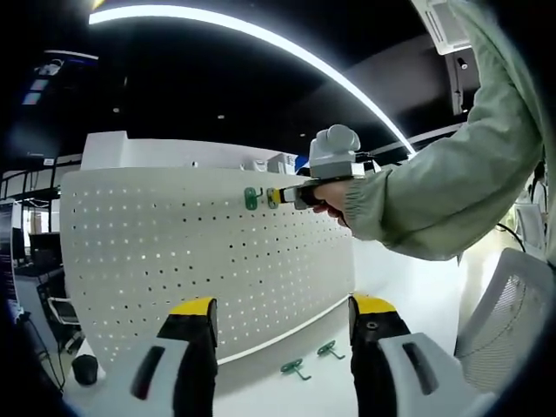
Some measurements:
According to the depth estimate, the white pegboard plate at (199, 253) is 274 millimeters from the camera.
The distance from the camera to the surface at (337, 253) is 492 millimeters.
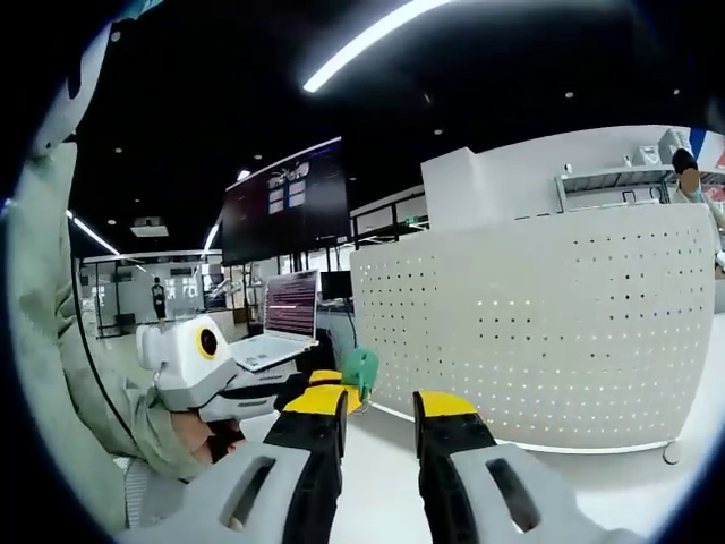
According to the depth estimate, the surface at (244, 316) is 3924 millimeters from the camera.
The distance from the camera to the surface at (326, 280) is 2928 millimeters.
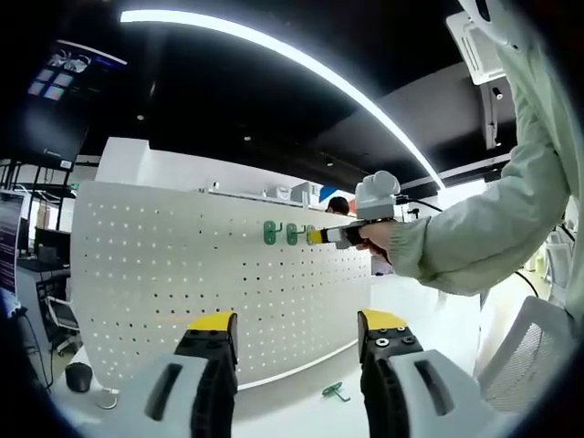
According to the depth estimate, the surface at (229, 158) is 2879 millimeters from the camera.
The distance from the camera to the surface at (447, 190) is 4311 millimeters.
